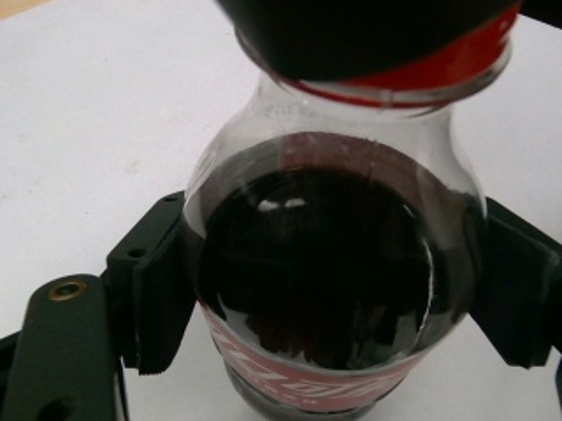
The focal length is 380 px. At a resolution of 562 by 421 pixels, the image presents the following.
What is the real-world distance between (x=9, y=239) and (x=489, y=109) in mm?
341

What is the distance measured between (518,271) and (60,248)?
22.1cm

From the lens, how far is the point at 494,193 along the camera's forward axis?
24.8cm

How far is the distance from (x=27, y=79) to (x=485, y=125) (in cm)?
35.1

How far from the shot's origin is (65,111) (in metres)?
0.28

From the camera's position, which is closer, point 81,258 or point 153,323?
point 153,323

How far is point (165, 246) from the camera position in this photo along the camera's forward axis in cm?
8.1

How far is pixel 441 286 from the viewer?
0.07 metres

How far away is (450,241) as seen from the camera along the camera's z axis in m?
0.07

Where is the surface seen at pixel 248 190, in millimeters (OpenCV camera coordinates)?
(-6, -4, 72)

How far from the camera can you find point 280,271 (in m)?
0.07

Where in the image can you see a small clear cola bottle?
[318, 264]

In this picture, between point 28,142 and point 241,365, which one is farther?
point 28,142

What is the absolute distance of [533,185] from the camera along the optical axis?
0.25 meters

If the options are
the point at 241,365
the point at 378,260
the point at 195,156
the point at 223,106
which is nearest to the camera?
the point at 378,260

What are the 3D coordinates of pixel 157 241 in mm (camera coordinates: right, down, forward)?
(-26, 6, 81)

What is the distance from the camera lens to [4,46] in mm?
316

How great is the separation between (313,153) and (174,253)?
0.126 feet
